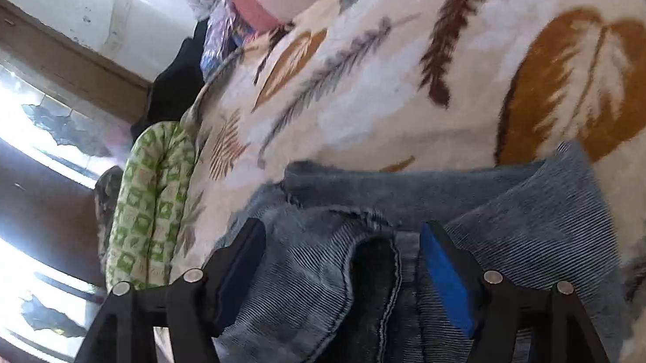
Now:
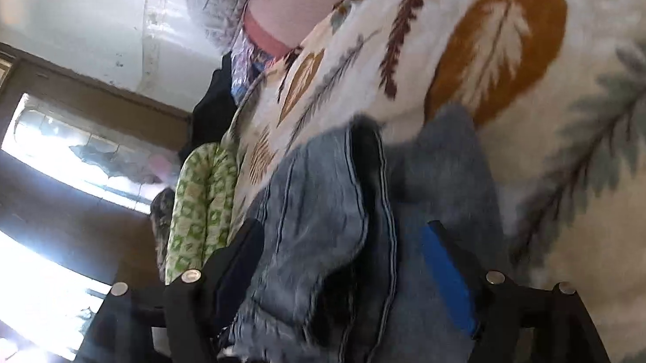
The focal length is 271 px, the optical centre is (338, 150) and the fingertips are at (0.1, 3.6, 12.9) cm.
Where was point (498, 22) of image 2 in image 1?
[594, 47]
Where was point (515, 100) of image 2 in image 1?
[618, 145]
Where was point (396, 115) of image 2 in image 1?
[451, 130]
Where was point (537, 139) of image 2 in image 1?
[641, 195]
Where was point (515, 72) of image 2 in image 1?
[618, 111]
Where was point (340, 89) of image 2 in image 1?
[354, 78]
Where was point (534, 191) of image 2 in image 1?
[634, 256]
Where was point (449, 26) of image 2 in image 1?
[527, 31]
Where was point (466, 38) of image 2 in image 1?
[554, 53]
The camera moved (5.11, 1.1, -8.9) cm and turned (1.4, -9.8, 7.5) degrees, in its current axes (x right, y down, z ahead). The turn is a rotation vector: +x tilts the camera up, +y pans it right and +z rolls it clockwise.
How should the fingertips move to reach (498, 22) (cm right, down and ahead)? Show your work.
In image 1: (594, 47)
Lens distortion: too large to triangulate
Depth ≈ 17.0 cm
Right of the camera ≈ 12.7 cm
Down from the camera ≈ -10.2 cm
Offset = (right, down, depth) − fingertips = (12.7, -10.2, 17.0) − (0.1, 3.6, 12.9) = (12.6, -13.8, 4.1) cm
Is that point where the fingertips would close? no
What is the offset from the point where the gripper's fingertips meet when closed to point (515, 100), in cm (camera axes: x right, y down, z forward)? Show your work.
In image 1: (618, 145)
Lens distortion: too large to triangulate
Depth ≈ 14.9 cm
Right of the camera ≈ 11.7 cm
Down from the camera ≈ -3.3 cm
Offset = (right, down, depth) − fingertips = (11.7, -3.3, 14.9) − (0.1, 3.6, 12.9) = (11.6, -6.9, 2.0) cm
Is that point where the fingertips would close? no
